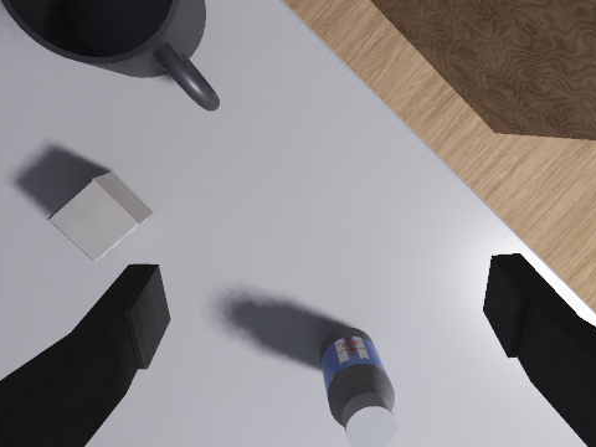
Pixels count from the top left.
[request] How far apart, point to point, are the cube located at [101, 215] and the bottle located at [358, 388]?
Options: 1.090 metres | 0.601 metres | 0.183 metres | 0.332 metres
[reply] 0.183 metres
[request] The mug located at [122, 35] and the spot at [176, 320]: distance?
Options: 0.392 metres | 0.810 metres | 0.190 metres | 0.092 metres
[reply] 0.190 metres
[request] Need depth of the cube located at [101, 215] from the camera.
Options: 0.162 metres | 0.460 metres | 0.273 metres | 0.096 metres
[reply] 0.273 metres
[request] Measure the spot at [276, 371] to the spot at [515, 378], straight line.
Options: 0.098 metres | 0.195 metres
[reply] 0.195 metres
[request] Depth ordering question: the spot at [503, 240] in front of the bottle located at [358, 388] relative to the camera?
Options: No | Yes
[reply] No
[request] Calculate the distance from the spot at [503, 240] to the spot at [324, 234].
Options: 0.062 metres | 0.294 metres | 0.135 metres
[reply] 0.135 metres
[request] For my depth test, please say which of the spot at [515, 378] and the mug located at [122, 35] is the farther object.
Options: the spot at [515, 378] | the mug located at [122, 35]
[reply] the spot at [515, 378]
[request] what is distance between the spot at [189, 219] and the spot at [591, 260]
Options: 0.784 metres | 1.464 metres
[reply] 1.464 metres
